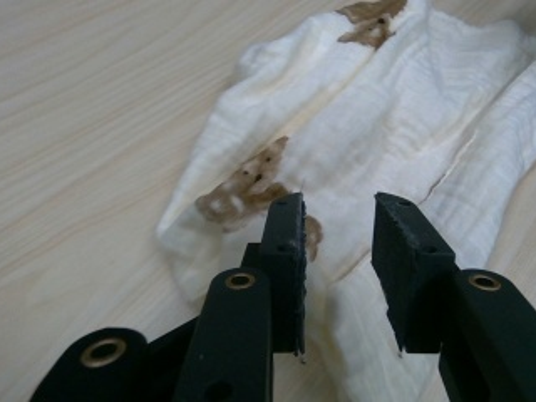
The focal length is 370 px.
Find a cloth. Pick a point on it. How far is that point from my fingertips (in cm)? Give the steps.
Where the fingertips would meet: at (339, 225), depth ≈ 11.4 cm
Cloth: at (401, 103), depth ≈ 21.9 cm
Ahead = object depth - fingertip depth = 21.9 - 11.4 = 10.5 cm
Right of the fingertips ≈ 4.6 cm
Down from the fingertips ≈ -6.7 cm
Distance = √(ahead² + right² + down²) = √(10.5² + 4.6² + (-6.7)²) = 13.3 cm
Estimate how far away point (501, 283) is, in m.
0.07
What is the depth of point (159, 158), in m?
0.19
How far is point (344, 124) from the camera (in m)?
0.19
